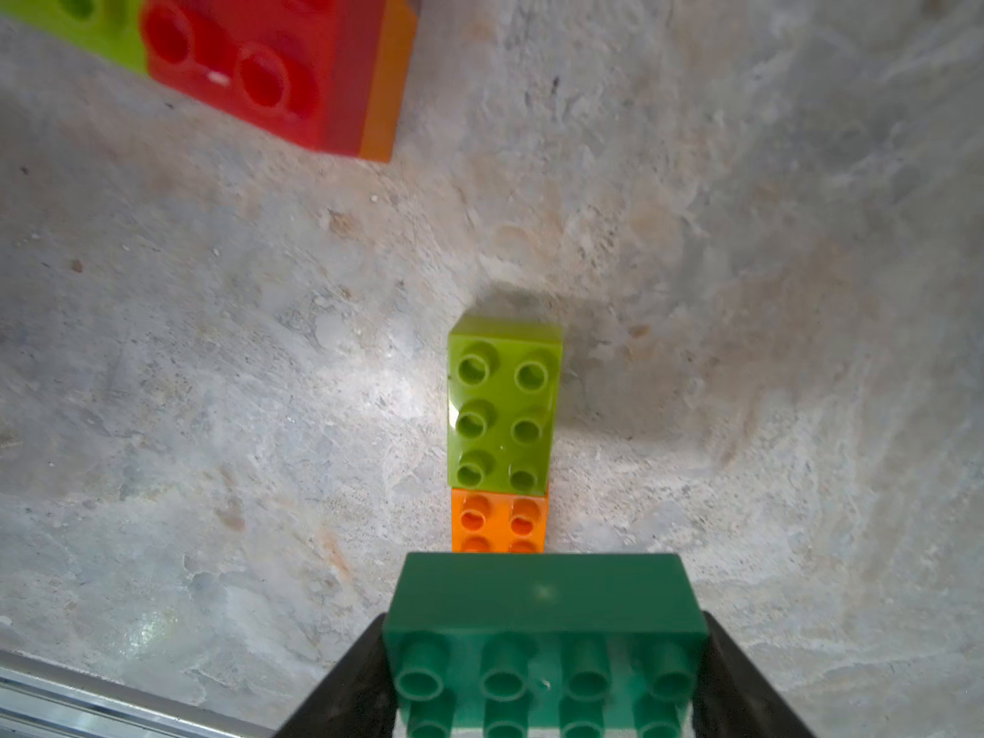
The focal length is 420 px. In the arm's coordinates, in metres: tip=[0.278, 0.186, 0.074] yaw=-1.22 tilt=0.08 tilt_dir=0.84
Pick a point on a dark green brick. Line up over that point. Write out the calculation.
Dark green brick: pixel (541, 595)
Spot straight below the gripper: (537, 631)
Error right in the image ≈ 0.001 m
Error up in the image ≈ 0.018 m
Image right, in the arm's axes = (cos(yaw), sin(yaw)) = (cos(-1.22), sin(-1.22)) = (0.344, -0.939)
Image up, in the arm's axes = (-sin(yaw), cos(yaw)) = (0.939, 0.344)
Move = error right × image right + error up × image up = 0.001 × (0.344, -0.939) + 0.018 × (0.939, 0.344) = (0.017, 0.005) m
Goal = tip + move = (0.278, 0.186) + (0.017, 0.005) = (0.295, 0.191) m
Distance to move = √(0.017² + 0.005²) = 0.018 m
Lined up before moving (within 0.02 m)? 0.018 < 0.02, so yes
